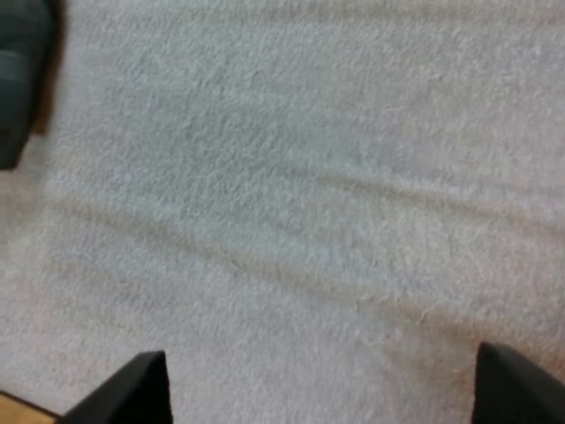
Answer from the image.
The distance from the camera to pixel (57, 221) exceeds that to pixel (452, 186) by 9 cm.
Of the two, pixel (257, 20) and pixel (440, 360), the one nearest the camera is pixel (440, 360).
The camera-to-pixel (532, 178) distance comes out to 28 cm.
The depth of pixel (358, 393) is 30 cm.
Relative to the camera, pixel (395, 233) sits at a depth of 30 cm.
